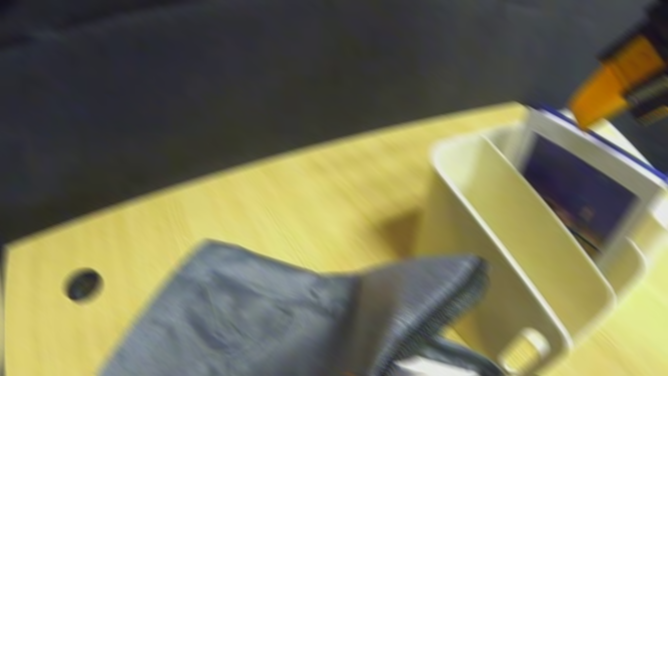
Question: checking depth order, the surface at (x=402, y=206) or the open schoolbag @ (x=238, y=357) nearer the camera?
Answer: The open schoolbag @ (x=238, y=357)

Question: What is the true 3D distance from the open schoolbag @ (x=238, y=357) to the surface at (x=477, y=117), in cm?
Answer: Around 75.6 centimeters

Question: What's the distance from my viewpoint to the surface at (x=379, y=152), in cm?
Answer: Around 70.2 centimeters

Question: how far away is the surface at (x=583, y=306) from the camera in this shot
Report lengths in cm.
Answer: Around 33.3 centimeters

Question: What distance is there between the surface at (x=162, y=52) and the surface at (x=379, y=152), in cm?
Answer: Around 42.6 centimeters

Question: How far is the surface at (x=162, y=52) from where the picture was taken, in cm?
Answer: Around 40.7 centimeters

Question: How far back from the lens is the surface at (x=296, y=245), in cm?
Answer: Around 51.9 centimeters

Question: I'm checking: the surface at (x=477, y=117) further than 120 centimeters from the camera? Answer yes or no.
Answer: No

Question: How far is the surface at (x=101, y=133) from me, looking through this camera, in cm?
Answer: Around 44.6 centimeters

